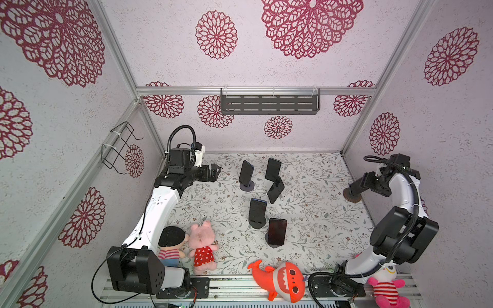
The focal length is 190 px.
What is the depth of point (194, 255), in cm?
79.2
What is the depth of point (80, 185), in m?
0.620
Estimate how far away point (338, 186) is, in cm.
107.6
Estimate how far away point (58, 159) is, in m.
0.575
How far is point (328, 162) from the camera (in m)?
1.191
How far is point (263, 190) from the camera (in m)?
1.058
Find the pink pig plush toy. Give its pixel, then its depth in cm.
(201, 235), 81.7 cm
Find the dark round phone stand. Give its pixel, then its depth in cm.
(274, 246), 84.6 cm
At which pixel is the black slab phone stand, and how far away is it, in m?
(256, 220), 0.889 m
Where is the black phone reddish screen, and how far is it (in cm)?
(277, 229), 78.8 cm
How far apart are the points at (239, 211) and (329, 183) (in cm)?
54.0
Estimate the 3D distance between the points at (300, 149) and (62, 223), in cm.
118.8
